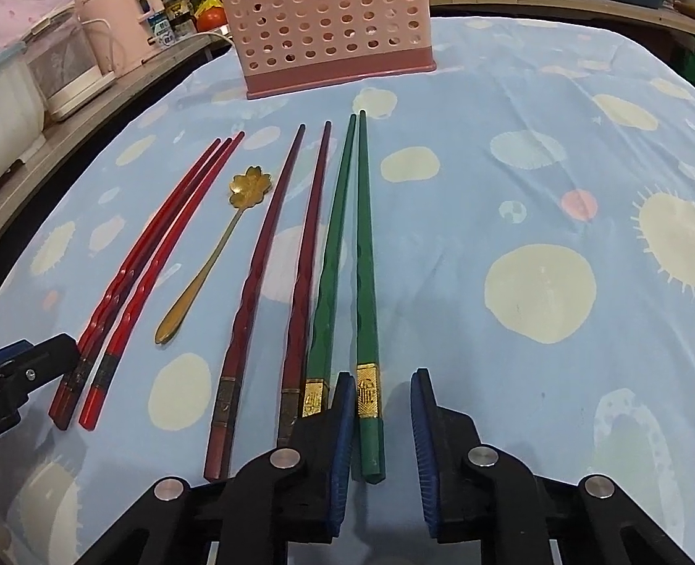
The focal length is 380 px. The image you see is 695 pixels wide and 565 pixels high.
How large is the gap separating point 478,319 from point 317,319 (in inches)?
2.42

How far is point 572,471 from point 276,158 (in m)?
0.24

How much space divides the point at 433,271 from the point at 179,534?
0.13 m

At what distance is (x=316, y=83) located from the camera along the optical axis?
0.32 m

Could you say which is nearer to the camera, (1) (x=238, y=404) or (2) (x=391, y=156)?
(1) (x=238, y=404)

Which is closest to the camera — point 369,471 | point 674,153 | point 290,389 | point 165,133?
point 369,471

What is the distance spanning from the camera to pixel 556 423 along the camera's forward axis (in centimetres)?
10.4

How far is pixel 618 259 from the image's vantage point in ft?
0.44

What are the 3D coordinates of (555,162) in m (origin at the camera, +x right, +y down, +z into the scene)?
(0.114, -0.068, 0.183)

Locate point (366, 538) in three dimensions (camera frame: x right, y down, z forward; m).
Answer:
(0.004, 0.076, 0.096)

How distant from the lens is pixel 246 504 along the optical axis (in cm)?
5.7

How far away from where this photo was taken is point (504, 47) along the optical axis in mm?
327

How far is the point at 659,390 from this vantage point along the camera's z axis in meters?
0.10

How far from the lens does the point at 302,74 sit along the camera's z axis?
0.32m

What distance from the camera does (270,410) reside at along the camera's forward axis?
131 millimetres

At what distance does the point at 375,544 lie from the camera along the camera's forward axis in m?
0.09

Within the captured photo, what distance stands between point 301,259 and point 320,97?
0.625 ft

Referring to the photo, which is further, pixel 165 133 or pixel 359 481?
pixel 165 133

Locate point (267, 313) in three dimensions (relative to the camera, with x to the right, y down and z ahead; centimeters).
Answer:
(-3.4, 1.3, 16.1)

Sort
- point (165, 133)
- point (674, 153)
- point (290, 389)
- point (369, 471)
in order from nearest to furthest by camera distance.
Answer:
point (369, 471) → point (290, 389) → point (674, 153) → point (165, 133)

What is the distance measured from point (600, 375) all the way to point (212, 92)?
1.465 ft

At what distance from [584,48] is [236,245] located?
43.0 centimetres

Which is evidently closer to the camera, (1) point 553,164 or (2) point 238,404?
(2) point 238,404
